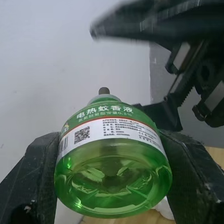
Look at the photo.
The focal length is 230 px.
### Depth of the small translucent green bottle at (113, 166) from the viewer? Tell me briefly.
Looks like 2.9 inches.

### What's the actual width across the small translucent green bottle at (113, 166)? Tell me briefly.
About 1.8 inches.

